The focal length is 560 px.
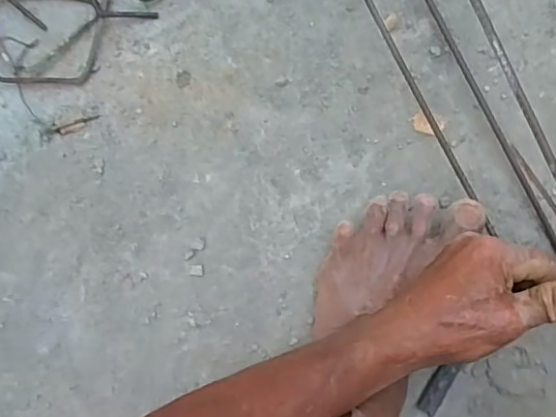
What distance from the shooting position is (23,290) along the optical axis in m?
0.497

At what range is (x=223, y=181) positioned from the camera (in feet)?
1.527

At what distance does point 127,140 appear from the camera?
1.573 ft

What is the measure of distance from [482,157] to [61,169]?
1.145ft

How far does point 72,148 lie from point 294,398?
307 millimetres

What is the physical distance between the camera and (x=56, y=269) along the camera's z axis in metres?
0.491

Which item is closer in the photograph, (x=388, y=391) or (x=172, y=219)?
(x=388, y=391)

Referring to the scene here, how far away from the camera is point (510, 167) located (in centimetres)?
43.0

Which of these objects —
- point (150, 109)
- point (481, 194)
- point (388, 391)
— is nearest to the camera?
point (388, 391)

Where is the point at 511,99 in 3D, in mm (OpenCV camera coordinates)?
(183, -86, 432)

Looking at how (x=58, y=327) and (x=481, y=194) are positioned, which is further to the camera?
(x=58, y=327)

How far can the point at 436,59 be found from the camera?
0.438 m

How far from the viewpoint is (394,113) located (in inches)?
17.57

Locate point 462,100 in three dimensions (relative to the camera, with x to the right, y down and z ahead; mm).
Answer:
(146, -86, 439)

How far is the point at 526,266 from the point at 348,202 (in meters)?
0.157

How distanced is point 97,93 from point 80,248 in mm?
132

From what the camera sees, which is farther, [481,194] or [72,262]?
[72,262]

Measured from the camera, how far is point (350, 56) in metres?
0.450

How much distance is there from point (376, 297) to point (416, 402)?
0.348 ft

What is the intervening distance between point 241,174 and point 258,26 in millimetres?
121

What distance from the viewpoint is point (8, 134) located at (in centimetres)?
49.7

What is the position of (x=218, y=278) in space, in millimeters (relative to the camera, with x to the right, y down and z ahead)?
(-50, 58, 463)

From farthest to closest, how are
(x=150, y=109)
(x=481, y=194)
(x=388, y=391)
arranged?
(x=150, y=109)
(x=481, y=194)
(x=388, y=391)
